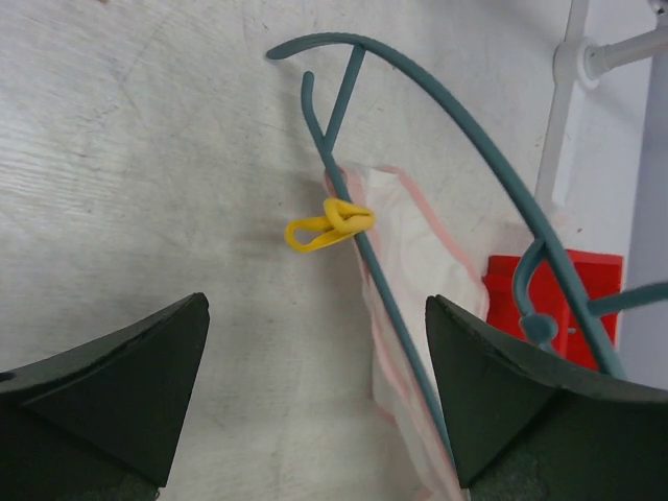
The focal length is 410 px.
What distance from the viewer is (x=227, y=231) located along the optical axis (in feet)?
0.79

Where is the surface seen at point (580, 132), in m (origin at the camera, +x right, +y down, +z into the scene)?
(0.304, -0.151, 0.496)

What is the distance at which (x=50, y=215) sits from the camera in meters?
0.19

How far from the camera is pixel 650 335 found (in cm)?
62.3

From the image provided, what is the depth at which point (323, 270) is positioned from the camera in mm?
282

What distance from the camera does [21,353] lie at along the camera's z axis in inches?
7.30

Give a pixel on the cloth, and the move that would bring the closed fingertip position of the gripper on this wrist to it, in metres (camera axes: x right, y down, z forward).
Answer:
(428, 251), offset (0.086, -0.021, 0.195)

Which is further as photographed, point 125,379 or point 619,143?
point 619,143

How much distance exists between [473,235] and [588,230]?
0.804ft

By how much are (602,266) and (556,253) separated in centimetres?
29.2

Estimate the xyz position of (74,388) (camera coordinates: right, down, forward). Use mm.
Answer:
(-46, 24, 72)

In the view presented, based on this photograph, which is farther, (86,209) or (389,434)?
(389,434)

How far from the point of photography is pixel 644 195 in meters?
0.66

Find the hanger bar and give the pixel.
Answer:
(388, 305)

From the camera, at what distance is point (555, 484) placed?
0.07m

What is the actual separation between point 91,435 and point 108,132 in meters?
0.17

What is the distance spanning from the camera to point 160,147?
0.22m

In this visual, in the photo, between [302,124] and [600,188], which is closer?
[302,124]

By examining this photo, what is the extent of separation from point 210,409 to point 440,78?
1.006 ft
